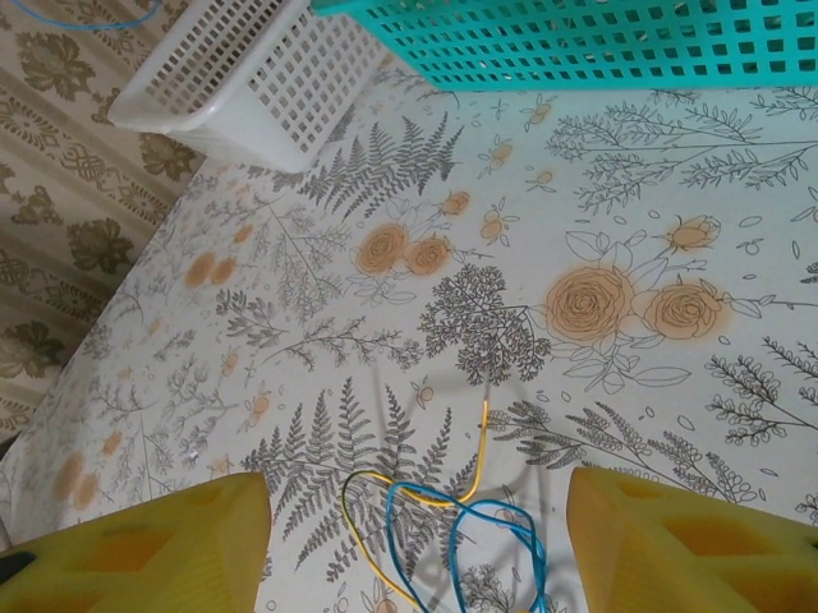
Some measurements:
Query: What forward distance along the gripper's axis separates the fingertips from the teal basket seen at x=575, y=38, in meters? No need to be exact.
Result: Something like 0.22 meters.
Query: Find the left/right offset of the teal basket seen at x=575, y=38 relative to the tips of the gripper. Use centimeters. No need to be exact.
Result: 8 centimeters right, approximately.
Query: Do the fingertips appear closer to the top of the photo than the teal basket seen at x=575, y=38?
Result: No.
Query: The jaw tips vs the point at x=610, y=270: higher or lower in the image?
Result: In the image, the jaw tips appear lower than the point at x=610, y=270.
